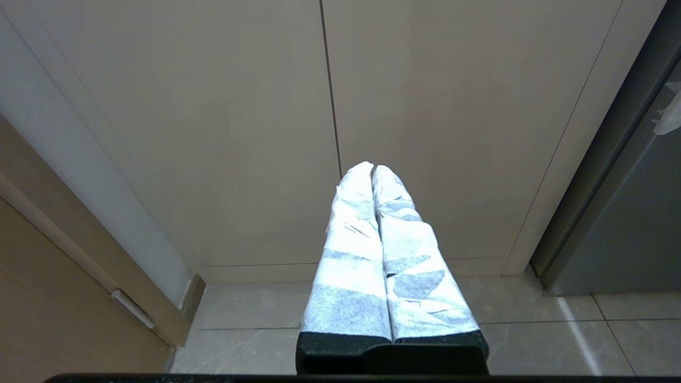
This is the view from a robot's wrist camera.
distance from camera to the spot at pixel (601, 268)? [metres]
around 0.886m
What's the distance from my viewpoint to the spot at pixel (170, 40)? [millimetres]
around 564mm
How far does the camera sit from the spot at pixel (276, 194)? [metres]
around 0.826m
